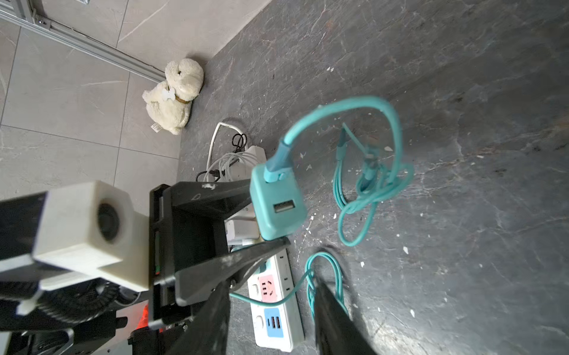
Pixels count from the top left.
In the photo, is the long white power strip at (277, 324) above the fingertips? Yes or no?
No
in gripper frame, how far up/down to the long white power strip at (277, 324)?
Down by 21.5 cm
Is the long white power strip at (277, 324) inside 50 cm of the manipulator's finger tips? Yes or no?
Yes
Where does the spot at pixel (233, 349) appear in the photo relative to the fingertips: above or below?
Below
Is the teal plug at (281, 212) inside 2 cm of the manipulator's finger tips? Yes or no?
No
